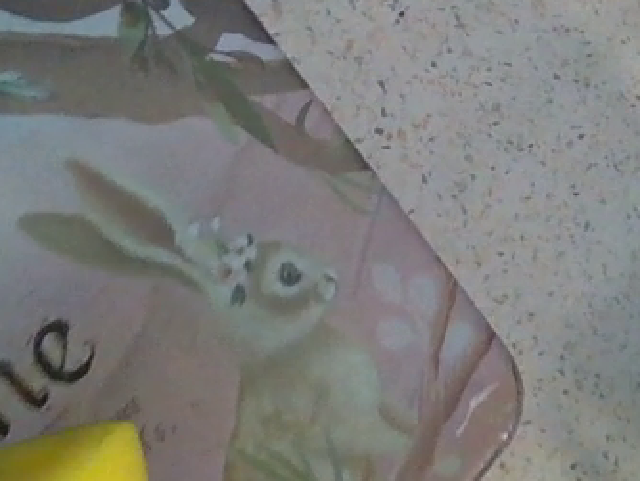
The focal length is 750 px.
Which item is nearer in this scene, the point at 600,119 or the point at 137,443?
the point at 137,443

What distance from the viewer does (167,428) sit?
135 mm

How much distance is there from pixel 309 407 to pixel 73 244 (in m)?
0.05

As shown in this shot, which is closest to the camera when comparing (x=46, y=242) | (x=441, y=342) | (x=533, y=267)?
(x=46, y=242)

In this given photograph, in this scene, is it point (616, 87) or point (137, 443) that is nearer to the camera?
point (137, 443)

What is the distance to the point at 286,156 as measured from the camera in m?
0.15

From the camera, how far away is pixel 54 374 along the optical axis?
13.1cm

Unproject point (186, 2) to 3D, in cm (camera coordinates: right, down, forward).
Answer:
(-2.5, -4.5, 14.2)

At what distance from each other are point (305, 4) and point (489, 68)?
70 mm

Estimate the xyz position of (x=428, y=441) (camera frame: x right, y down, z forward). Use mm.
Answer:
(22, 40, 149)

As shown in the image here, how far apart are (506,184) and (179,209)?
0.15 m

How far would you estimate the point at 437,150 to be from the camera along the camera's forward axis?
0.25 m

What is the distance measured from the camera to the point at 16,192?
13.1 cm

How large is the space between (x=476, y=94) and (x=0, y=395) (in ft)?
0.61

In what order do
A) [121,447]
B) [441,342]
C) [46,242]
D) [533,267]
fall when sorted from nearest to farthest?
[121,447] → [46,242] → [441,342] → [533,267]

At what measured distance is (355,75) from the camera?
24.5 cm

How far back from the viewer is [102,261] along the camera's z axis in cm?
13.4

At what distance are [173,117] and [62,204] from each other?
0.02m

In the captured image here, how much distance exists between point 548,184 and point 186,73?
16.5 cm

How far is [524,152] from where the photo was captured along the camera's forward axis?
10.36 inches

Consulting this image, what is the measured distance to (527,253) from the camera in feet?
0.85

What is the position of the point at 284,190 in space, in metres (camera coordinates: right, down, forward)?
(-0.007, -0.010, 0.145)
